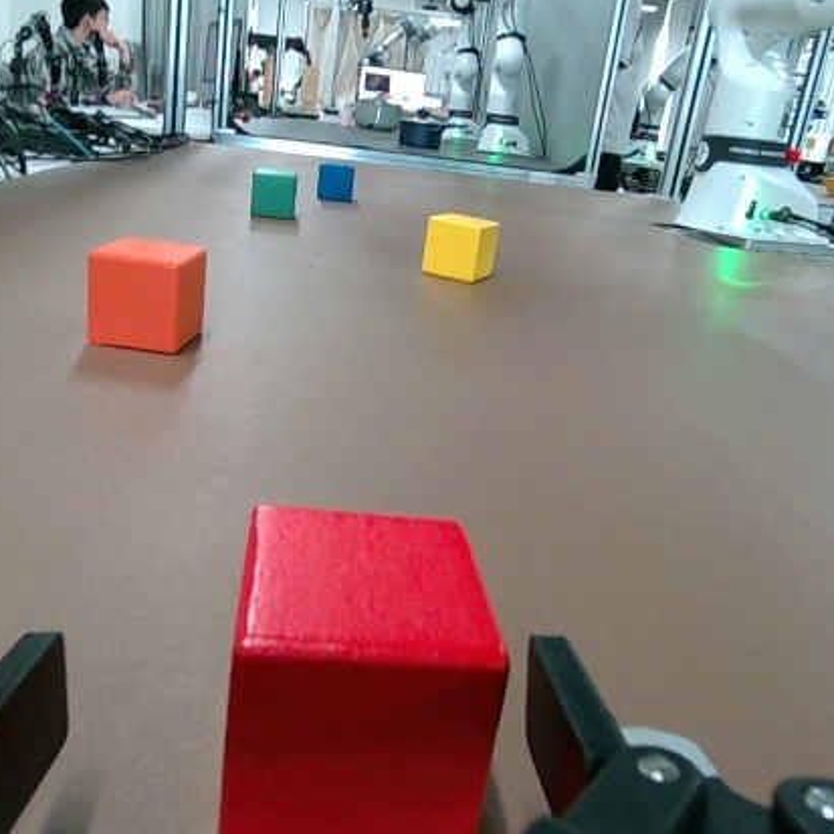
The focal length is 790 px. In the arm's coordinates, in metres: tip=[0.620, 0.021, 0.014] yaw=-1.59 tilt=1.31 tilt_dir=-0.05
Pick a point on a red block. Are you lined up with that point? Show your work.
Red block: at (370, 653)
Spot straight below the gripper: (298, 653)
Error right in the picture ≈ 0.012 m
Error up in the picture ≈ -0.023 m
Picture right, in the arm's axes = (cos(yaw), sin(yaw)) = (cos(-1.59), sin(-1.59)) = (-0.019, -1.000)
Picture up, in the arm's axes = (-sin(yaw), cos(yaw)) = (1.000, -0.019)
Move = error right × picture right + error up × picture up = 0.012 × (-0.019, -1.000) + (-0.023) × (1.000, -0.019) = (-0.023, -0.012) m
Target = tip + move = (0.620, 0.021) + (-0.023, -0.012) = (0.597, 0.009) m
Distance to move = √((-0.023)² + (-0.012)²) = 0.026 m
Lined up (within 0.02 m)? 0.026 ≥ 0.02, so no
